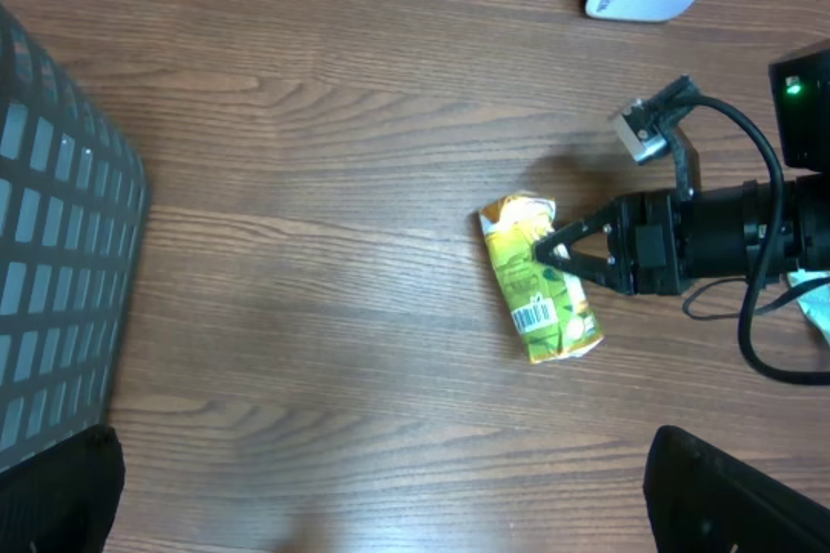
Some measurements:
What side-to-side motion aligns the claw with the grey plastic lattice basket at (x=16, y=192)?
16.7 centimetres to the left or so.
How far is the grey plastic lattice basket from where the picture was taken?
Looks like 23.0 centimetres.
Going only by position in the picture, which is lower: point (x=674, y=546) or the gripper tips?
In the picture, point (x=674, y=546) appears lower than the gripper tips.
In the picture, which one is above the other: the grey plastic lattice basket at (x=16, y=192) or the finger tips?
In the picture, the grey plastic lattice basket at (x=16, y=192) is above the finger tips.
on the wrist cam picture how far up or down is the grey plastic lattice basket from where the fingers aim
Offset is 0.7 centimetres up.
